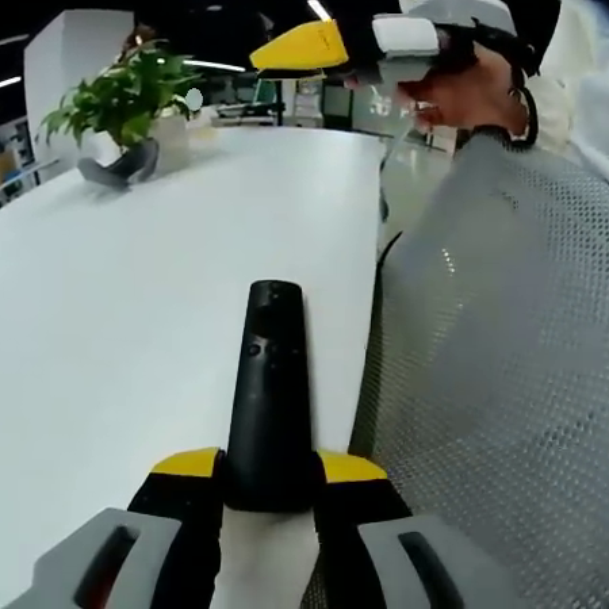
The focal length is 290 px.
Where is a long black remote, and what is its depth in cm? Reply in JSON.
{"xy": [271, 463], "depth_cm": 10.0}
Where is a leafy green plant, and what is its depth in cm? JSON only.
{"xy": [119, 104], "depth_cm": 40.3}
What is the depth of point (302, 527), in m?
0.09
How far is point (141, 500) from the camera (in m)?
0.06
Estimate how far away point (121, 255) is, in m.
0.26
